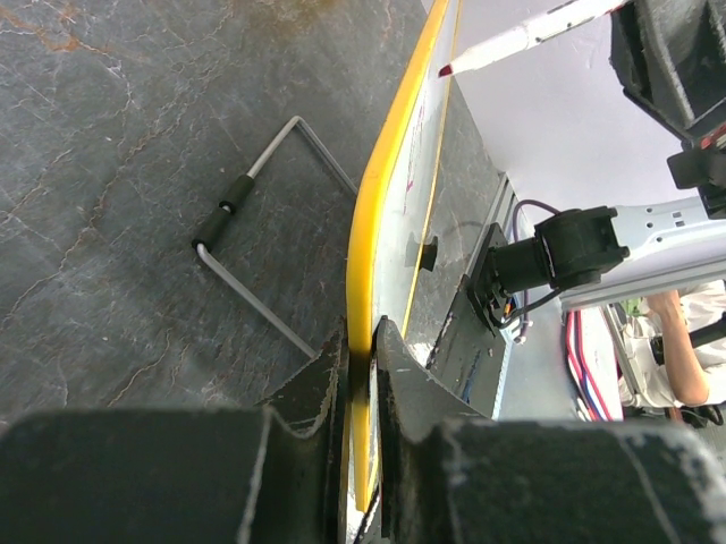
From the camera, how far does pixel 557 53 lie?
69.1cm

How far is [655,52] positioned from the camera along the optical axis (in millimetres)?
177

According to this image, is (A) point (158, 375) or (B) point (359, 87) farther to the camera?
(B) point (359, 87)

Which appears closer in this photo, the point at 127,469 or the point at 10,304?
the point at 127,469

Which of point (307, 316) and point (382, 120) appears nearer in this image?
point (307, 316)

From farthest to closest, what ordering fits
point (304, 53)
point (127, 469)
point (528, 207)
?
point (528, 207), point (304, 53), point (127, 469)

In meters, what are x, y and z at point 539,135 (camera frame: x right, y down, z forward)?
(0.292, -0.237, 0.762)

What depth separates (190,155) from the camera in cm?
23.8

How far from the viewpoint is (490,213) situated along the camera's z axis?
2.226 feet

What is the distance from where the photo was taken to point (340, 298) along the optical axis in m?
0.312

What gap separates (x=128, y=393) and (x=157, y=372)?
0.049ft

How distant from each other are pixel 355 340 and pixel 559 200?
0.792 m

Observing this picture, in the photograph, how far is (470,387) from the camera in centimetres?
44.3

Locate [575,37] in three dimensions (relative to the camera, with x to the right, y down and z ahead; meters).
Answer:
(0.315, -0.360, 0.674)

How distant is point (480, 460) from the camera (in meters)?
0.035

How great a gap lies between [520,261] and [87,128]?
1.535 ft

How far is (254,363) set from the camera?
0.774ft

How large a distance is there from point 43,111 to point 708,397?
1466 millimetres

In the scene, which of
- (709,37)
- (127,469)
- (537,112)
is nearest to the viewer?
(127,469)

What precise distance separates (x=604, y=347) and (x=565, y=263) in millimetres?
674

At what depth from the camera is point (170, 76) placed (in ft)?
0.792

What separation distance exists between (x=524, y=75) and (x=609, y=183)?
0.241 m

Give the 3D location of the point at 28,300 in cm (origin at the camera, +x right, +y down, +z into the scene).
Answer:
(-12.4, 1.0, 16.0)
